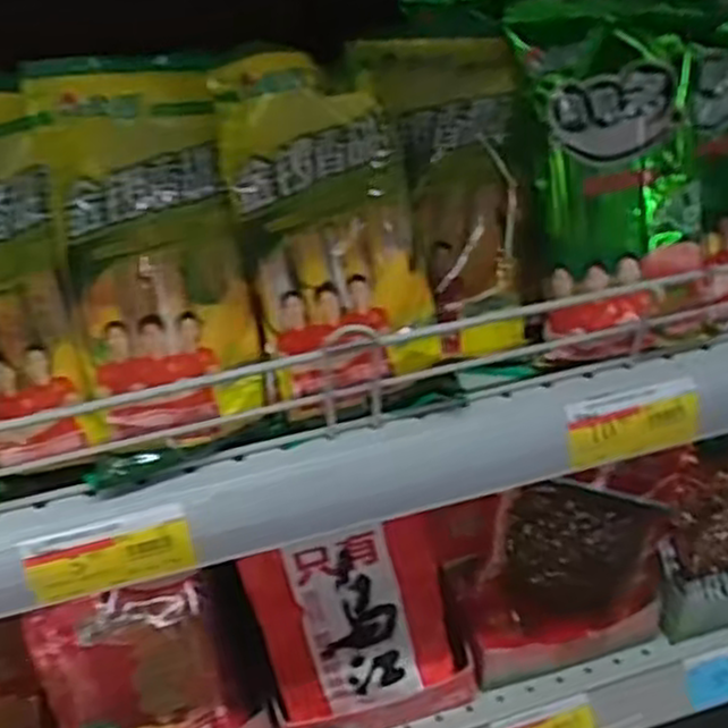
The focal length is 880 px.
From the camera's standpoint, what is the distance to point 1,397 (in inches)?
16.69

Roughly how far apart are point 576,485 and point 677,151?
290mm

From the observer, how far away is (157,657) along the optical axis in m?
0.596

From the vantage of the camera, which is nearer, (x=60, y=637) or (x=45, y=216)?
(x=45, y=216)

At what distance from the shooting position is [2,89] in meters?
0.393

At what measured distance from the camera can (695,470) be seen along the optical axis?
0.711m

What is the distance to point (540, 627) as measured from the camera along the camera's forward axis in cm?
69.0

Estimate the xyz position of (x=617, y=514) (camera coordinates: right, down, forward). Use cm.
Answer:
(19.9, 11.8, 68.7)

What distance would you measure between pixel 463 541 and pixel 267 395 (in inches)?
10.74

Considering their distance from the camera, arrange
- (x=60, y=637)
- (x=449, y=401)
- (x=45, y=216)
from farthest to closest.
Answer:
(x=60, y=637)
(x=449, y=401)
(x=45, y=216)

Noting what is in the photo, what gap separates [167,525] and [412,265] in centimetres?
18.3

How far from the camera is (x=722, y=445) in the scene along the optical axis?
0.695 meters

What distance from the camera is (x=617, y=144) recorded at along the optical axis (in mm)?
475

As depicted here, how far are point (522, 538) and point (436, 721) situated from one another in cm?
15.4

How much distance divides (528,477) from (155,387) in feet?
0.749

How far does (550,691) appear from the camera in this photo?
0.682 m

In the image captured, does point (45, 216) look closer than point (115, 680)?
Yes

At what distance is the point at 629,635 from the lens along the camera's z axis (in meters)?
0.701

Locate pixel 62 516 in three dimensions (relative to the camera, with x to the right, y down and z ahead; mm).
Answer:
(-151, 76, 442)

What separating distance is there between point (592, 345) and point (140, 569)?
27.1 centimetres

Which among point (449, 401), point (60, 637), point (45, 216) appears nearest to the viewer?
point (45, 216)

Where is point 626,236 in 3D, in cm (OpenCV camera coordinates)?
(14.4, -7.0, 48.4)

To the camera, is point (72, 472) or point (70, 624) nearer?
point (72, 472)
